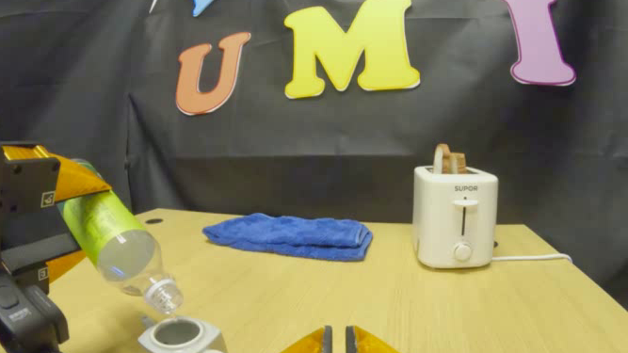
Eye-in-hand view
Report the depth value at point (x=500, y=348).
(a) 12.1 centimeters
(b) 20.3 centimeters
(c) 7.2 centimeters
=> b
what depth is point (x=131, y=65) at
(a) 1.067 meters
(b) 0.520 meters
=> a
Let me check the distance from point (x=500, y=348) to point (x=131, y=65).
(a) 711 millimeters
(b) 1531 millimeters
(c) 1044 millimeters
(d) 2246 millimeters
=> b
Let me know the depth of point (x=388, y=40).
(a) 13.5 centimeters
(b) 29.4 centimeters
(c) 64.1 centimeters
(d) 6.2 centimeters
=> c
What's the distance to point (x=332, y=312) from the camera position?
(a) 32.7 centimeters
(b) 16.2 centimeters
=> a
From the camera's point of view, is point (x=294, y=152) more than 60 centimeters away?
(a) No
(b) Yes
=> b
